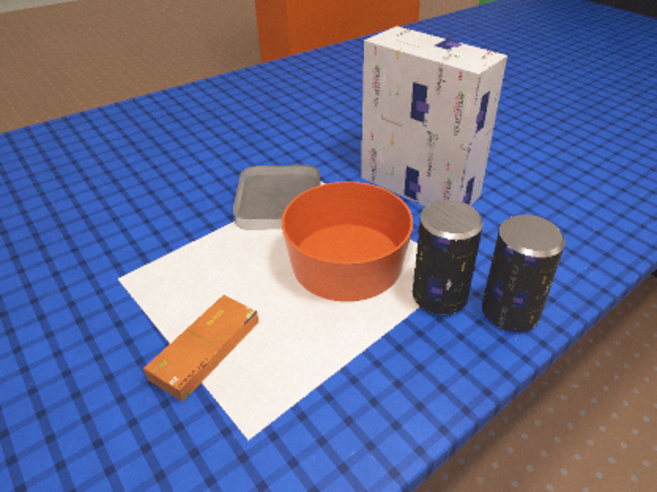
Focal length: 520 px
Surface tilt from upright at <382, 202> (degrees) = 6
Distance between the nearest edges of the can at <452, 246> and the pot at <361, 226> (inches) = 0.6
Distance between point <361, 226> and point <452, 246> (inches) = 8.3
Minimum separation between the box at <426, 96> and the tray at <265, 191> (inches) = 2.6
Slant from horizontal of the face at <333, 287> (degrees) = 82
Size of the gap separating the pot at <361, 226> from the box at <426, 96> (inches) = 3.3
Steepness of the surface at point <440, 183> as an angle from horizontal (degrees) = 90
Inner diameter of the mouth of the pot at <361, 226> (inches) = 6.0
